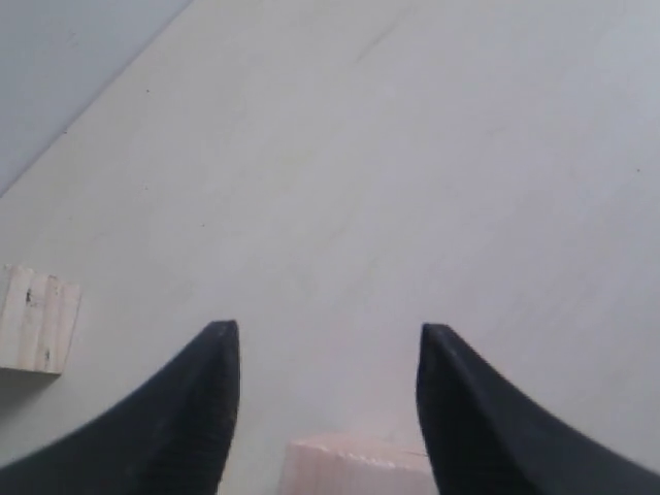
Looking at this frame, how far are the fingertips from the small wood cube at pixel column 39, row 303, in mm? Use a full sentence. The gap from the gripper tips to the small wood cube at pixel column 39, row 303 is around 211 mm.
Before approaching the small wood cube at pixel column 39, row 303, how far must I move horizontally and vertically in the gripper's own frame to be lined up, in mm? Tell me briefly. Move the gripper 152 mm left and 60 mm down.
